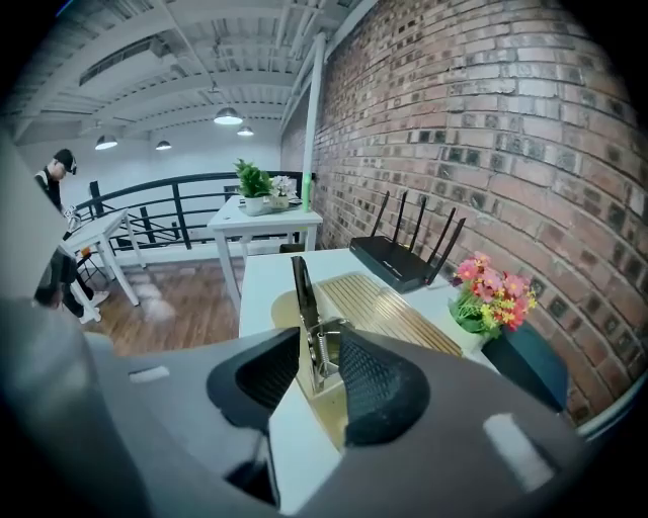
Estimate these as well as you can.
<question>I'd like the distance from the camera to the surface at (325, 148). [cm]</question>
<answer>123.4 cm</answer>
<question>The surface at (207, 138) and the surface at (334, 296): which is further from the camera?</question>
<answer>the surface at (207, 138)</answer>
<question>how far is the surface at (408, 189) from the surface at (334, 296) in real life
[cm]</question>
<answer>58.3 cm</answer>
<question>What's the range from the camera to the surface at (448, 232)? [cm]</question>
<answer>41.3 cm</answer>
